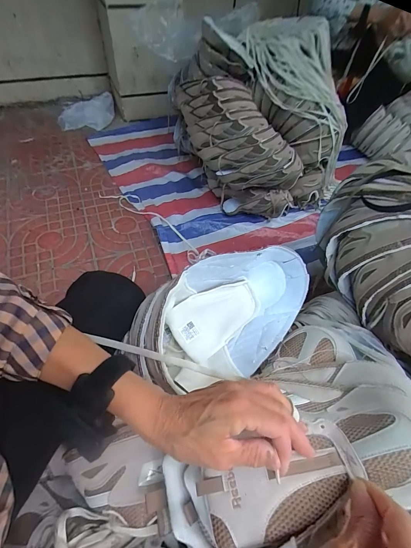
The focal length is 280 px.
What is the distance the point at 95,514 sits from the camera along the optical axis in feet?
1.03

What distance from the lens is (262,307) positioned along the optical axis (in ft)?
1.46

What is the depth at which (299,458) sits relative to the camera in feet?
0.85

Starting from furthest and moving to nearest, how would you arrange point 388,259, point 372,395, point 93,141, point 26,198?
point 93,141 > point 26,198 > point 388,259 > point 372,395

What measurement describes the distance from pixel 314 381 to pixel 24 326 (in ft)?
1.03

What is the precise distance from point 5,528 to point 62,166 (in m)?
1.17

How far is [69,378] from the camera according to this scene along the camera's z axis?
0.804 feet

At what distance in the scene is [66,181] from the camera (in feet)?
3.67

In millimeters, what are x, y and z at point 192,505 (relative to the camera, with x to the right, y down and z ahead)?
(-13, 223, 275)

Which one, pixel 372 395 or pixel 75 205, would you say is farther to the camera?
pixel 75 205

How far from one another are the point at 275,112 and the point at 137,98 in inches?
25.10

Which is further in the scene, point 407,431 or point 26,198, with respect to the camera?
point 26,198

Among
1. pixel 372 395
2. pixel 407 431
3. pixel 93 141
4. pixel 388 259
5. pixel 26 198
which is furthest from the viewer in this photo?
pixel 93 141

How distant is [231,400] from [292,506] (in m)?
0.10

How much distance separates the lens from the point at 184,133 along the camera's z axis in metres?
1.06

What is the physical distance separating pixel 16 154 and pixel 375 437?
147.1 cm

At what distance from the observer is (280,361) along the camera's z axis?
387 millimetres

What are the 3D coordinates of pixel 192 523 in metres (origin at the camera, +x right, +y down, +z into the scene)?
(-0.012, 0.233, 0.265)

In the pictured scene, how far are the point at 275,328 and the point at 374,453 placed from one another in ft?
0.64

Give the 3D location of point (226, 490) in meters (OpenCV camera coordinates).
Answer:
(0.018, 0.191, 0.251)

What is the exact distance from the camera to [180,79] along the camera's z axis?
0.92 metres

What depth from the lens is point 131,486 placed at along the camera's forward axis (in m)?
0.30

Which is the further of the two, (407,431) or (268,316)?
(268,316)
